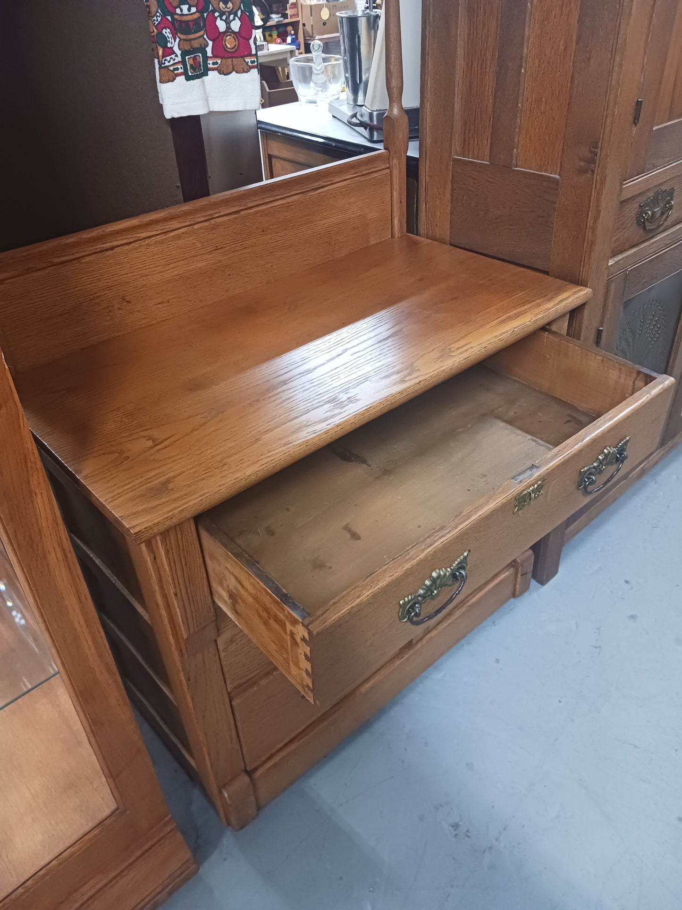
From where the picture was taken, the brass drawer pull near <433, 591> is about 106.2 cm away.
